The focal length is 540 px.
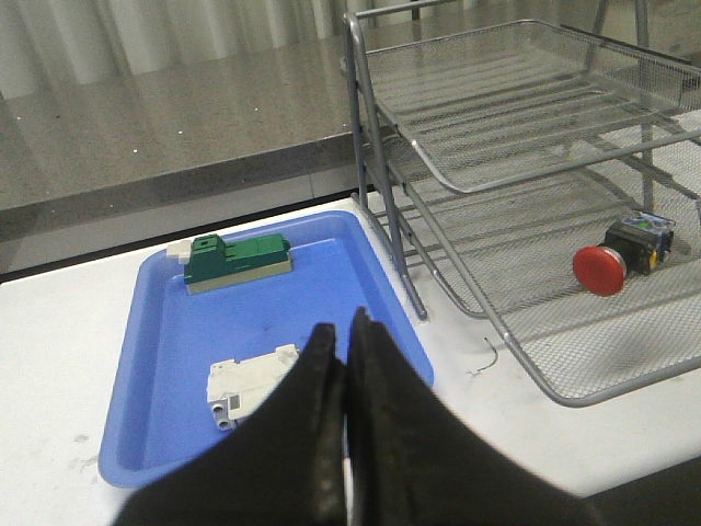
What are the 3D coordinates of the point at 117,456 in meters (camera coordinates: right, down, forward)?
(-0.170, 0.157, 0.398)

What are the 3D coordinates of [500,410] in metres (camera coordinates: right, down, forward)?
(0.116, 0.132, 0.422)

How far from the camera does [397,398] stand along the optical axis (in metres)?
0.078

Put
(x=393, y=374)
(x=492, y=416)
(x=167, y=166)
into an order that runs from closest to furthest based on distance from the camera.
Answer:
1. (x=393, y=374)
2. (x=492, y=416)
3. (x=167, y=166)

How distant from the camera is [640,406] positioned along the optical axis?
0.405 m

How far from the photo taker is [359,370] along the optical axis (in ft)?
0.307

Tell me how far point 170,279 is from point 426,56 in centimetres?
41.1

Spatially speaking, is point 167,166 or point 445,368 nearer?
point 445,368

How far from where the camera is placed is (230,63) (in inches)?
44.35

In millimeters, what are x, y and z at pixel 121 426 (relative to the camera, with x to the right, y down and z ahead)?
(-178, 144, 421)

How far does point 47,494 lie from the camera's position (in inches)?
16.25

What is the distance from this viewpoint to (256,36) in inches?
46.30

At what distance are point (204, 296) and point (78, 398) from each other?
15.6 cm

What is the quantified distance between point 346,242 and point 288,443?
0.565m

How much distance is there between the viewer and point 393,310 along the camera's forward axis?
489 mm

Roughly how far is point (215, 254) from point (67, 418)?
0.204 meters

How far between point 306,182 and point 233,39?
59.5 cm

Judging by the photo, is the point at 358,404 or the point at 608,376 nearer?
the point at 358,404

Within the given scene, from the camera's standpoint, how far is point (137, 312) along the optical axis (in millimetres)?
542

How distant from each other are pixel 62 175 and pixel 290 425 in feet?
2.447

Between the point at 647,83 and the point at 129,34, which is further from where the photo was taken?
the point at 129,34

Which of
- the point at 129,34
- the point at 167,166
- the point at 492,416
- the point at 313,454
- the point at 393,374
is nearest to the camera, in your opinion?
the point at 313,454

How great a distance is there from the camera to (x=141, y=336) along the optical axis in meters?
0.517
